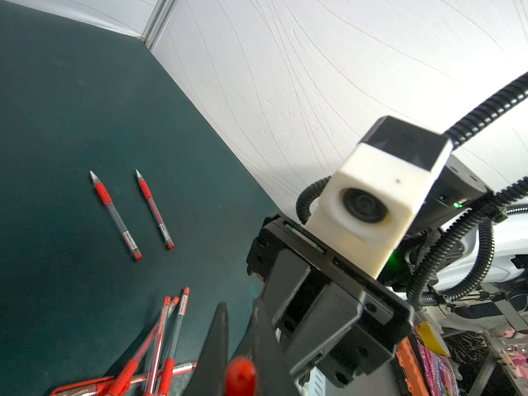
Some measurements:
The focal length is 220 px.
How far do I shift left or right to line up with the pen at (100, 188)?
18.8 cm left
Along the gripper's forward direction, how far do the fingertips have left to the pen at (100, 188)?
around 21.2 cm
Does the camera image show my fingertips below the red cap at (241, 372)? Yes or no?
no
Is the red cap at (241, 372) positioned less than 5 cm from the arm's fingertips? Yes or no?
yes
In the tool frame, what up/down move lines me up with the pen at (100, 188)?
4.7 cm down
